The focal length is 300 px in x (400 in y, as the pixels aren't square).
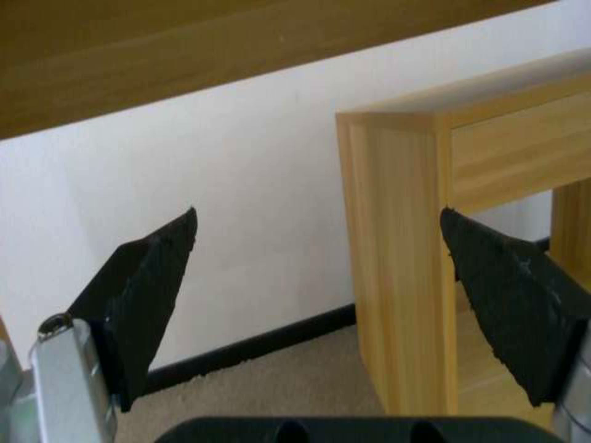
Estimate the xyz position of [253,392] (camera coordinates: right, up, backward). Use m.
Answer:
(-0.111, -0.333, -0.766)

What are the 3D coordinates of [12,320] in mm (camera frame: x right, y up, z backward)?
(-713, -190, -744)

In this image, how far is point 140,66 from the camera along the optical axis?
16.84 inches

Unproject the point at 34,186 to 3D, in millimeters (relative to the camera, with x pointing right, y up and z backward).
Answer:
(-618, 60, -697)

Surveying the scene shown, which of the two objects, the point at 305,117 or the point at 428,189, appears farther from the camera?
the point at 305,117

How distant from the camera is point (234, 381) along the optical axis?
31.79 inches

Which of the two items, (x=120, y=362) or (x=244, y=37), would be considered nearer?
(x=120, y=362)

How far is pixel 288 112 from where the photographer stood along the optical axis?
29.87 inches

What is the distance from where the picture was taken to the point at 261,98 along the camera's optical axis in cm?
74.2

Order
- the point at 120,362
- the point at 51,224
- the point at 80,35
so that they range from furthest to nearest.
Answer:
the point at 51,224
the point at 80,35
the point at 120,362

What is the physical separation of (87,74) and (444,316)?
53.6cm

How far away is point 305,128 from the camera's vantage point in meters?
0.774

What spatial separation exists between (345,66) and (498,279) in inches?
28.89

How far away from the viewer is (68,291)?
2.477ft

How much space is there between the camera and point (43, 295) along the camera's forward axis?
747mm

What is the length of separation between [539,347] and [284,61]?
448 millimetres

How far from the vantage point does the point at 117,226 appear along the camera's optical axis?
745 millimetres

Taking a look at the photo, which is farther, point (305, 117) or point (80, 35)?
point (305, 117)

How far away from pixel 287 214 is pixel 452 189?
0.524 metres

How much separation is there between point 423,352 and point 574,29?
917 mm

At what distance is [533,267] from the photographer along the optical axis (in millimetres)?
82

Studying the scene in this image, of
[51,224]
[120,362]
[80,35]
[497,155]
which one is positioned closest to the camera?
[120,362]

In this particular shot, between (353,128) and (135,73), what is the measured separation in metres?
0.369
